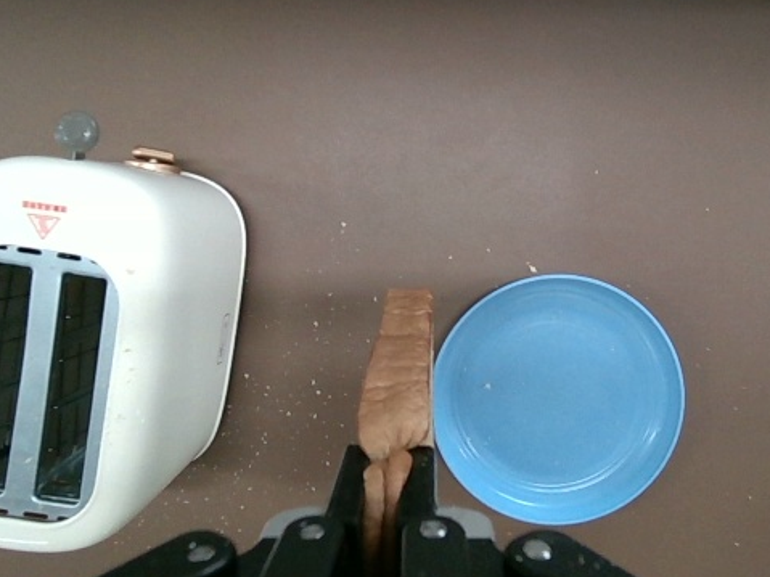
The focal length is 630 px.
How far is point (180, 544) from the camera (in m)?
0.110
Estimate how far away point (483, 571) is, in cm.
11.1
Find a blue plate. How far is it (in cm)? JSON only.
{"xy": [561, 391], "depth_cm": 50.2}
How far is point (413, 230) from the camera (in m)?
0.500
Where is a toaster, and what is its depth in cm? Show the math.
Position in the image: (87, 288)
Opposite edges: (48, 550), (102, 162)
Apparent span = sqrt((102 - 48)**2 + (550 - 162)**2) = 392 px
True span ~ 21.8 cm
Distance from the camera = focal length * true span / apparent span = 630 * 21.8 / 392 = 35.0 cm
